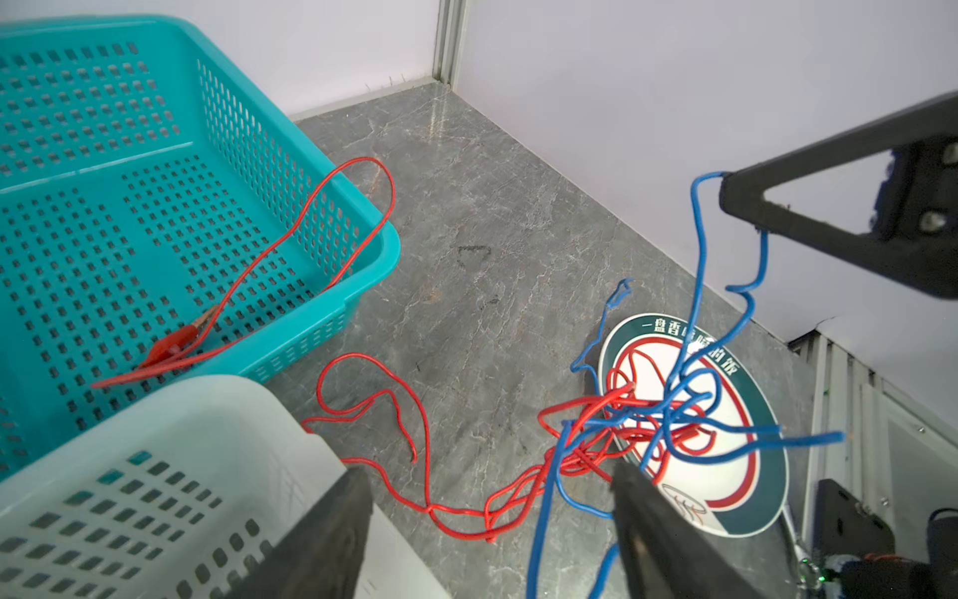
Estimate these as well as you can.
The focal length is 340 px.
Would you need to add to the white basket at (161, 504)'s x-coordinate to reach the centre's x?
Yes
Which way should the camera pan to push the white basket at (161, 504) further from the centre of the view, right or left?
Right
